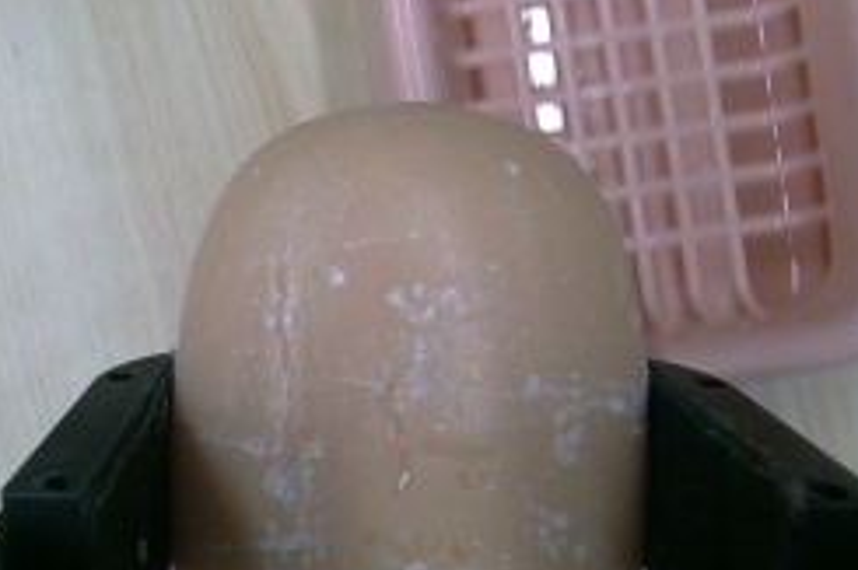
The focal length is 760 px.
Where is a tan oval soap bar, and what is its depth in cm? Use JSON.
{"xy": [407, 375], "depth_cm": 7.2}
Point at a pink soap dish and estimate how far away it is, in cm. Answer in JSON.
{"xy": [698, 50], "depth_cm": 14.4}
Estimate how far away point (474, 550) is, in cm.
7.1
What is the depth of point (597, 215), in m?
0.081
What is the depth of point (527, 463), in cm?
7.2
